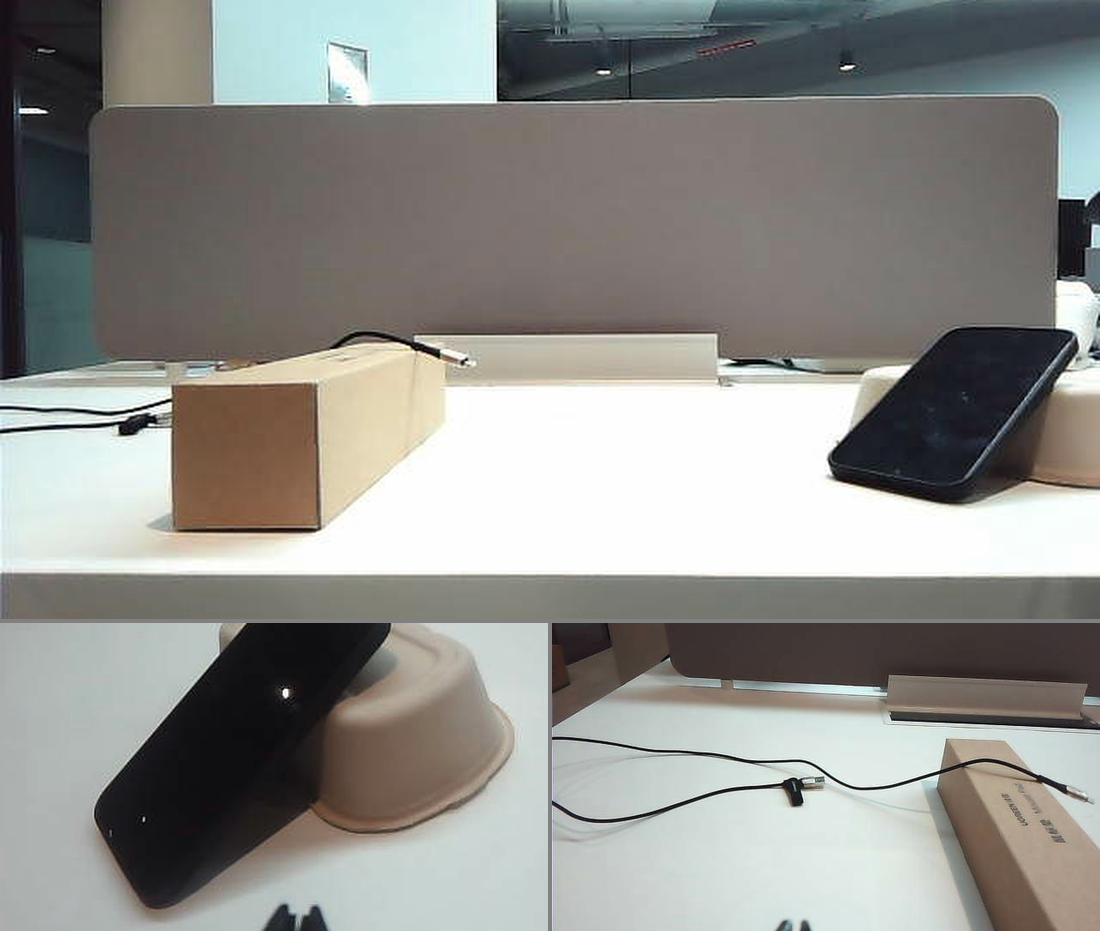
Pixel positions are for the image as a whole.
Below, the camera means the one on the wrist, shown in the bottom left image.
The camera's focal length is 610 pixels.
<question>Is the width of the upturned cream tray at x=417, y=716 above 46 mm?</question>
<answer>yes</answer>
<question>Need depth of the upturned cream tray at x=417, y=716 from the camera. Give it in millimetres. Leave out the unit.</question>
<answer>271</answer>
